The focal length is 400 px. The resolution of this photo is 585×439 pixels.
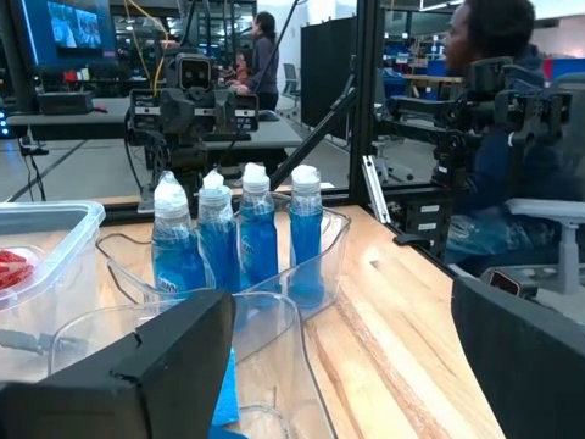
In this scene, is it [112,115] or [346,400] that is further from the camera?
[112,115]

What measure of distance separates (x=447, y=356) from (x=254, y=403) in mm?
201

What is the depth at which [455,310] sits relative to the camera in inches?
4.09

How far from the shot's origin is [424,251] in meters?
0.625

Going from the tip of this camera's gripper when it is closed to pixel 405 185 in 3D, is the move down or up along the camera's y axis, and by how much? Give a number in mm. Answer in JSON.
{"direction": "up", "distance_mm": 97}

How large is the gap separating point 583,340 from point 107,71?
5.720 feet

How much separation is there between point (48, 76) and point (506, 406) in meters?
1.311

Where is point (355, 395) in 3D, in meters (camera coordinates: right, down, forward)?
(0.056, 0.158, 0.350)

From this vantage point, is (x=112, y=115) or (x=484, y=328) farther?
(x=112, y=115)

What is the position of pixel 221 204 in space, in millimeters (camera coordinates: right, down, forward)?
(-69, -15, 388)

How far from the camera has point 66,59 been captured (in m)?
1.150

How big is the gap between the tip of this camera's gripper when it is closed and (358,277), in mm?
451

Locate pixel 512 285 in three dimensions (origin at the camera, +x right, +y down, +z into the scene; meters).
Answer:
(0.253, 0.076, 0.443)

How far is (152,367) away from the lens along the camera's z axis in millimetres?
63

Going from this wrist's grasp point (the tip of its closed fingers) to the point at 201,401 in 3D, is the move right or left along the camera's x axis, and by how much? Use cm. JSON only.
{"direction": "left", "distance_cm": 3.2}

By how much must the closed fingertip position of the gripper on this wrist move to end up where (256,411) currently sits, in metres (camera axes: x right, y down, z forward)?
(-0.044, 0.144, 0.227)

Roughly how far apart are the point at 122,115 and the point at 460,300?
1167mm

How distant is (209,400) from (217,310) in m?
0.019

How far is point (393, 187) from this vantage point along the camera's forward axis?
89.4 centimetres

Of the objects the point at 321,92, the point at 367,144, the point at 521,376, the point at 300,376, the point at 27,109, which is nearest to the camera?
the point at 521,376

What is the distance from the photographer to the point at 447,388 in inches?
14.09

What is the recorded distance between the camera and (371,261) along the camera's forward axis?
59.2 centimetres

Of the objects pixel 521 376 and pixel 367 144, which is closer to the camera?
pixel 521 376

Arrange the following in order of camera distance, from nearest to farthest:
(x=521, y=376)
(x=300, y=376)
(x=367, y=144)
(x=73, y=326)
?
(x=521, y=376)
(x=73, y=326)
(x=300, y=376)
(x=367, y=144)

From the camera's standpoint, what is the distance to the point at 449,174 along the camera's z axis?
88.9 centimetres

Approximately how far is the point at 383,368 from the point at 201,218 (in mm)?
231

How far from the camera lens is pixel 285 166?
79.1cm
